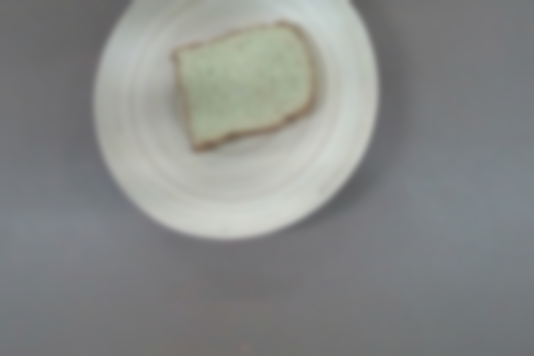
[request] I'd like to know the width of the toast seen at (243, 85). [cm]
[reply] 14.3 cm.
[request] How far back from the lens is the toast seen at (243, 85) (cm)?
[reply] 48.4 cm.
